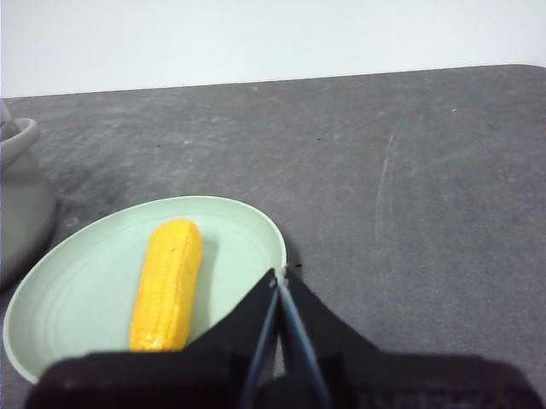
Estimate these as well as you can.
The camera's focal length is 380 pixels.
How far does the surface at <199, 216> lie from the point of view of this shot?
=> 367 millimeters
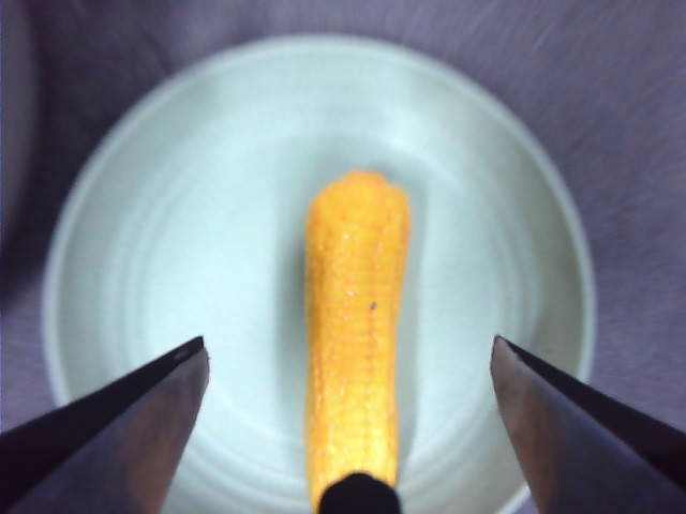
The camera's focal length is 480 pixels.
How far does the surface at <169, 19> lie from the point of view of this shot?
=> 218 millimeters
